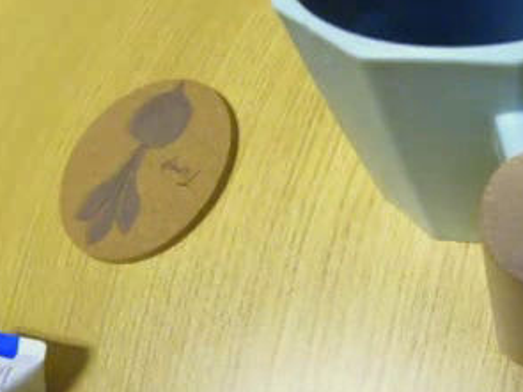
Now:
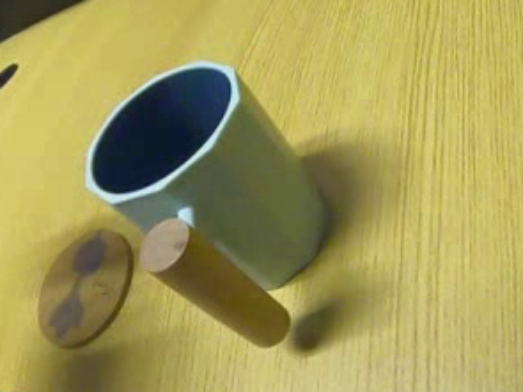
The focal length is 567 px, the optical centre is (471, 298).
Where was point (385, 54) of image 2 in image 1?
out of view
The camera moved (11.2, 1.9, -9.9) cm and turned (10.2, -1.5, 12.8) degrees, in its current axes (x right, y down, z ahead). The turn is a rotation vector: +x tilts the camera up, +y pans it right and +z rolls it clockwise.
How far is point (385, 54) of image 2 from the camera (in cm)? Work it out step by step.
Same point in image 1: out of view, so can't triangulate
Estimated depth ≈ 33.6 cm
